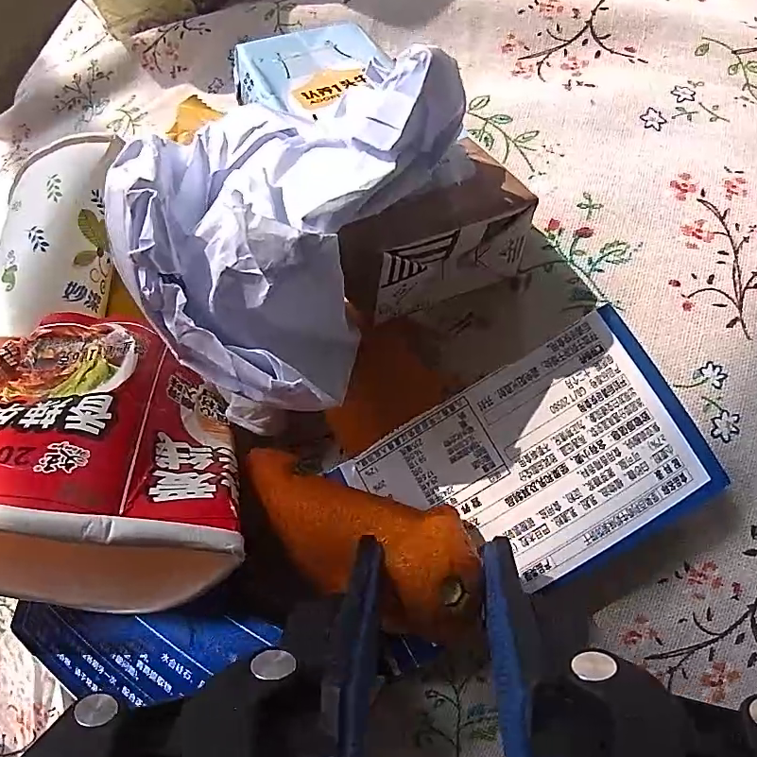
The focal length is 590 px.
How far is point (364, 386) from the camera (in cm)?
15.3
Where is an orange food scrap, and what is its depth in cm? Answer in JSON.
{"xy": [381, 534], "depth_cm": 12.9}
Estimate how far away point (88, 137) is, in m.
0.171
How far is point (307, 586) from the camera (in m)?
0.139
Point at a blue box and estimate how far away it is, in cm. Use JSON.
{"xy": [550, 437], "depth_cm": 14.2}
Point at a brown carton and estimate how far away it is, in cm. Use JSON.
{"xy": [438, 239], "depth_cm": 13.8}
